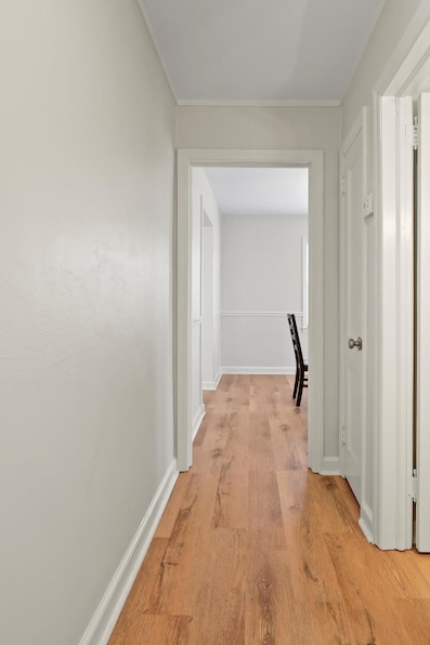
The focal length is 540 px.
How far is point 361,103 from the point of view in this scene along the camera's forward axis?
9.07 feet

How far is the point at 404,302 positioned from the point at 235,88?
174 cm

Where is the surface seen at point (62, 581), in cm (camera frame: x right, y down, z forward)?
(-39, 66, 145)

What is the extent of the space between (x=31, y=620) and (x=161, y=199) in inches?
84.0

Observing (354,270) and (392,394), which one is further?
(354,270)

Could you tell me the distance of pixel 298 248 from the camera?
8241 millimetres

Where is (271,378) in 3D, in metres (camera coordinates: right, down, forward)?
(0.83, 0.81, 7.96)

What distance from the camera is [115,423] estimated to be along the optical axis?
1974 millimetres

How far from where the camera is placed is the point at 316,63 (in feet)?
9.42

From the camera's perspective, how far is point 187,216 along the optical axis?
351 cm

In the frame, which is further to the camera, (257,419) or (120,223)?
(257,419)

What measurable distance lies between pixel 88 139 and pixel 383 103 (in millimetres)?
1379

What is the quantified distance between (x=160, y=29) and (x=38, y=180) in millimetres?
1711

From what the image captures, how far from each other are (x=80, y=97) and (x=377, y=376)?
66.1 inches

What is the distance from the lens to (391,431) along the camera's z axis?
2.36m

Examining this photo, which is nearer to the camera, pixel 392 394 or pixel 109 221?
pixel 109 221

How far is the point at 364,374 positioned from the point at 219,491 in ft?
3.71

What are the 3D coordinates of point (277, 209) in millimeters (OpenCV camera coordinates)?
(908, -1630, 7713)

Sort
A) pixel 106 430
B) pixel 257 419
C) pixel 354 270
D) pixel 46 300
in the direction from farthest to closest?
pixel 257 419 → pixel 354 270 → pixel 106 430 → pixel 46 300

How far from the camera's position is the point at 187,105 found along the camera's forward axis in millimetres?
3414

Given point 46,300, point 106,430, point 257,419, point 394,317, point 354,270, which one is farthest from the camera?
point 257,419

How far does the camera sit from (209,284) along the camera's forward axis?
21.7 ft

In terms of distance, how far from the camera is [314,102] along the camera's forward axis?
336cm
